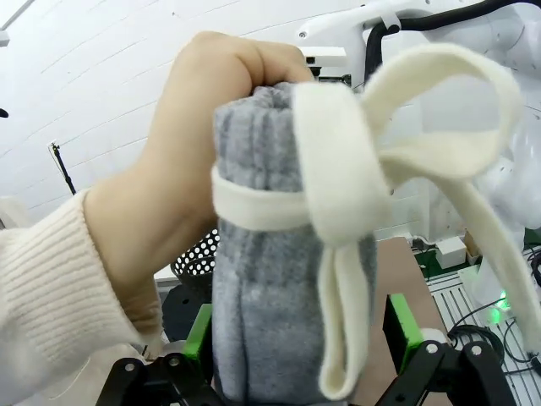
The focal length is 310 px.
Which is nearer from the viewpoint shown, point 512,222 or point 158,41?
point 512,222

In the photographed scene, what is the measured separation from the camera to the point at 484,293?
0.654 metres

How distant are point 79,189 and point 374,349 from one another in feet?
7.233

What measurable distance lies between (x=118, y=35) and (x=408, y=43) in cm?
162.7

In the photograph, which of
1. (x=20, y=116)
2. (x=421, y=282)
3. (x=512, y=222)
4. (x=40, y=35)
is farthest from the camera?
(x=20, y=116)

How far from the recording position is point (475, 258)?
1.364 meters

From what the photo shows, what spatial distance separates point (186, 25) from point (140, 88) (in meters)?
0.459

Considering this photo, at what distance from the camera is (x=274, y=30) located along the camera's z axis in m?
1.428

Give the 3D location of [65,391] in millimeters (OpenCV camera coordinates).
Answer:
(-360, 327, 382)

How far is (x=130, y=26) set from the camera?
1450 mm

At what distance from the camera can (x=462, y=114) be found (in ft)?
4.664

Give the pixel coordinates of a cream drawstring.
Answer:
[338,169]

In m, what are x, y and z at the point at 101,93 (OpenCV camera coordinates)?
(-1.056, -0.714, 1.640)

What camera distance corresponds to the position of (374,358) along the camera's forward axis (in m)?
0.534

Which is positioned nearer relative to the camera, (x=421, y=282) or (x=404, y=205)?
(x=421, y=282)

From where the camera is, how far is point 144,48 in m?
1.510

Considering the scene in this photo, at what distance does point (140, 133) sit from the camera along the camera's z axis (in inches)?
68.34

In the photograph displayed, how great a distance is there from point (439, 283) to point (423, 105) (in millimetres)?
1053
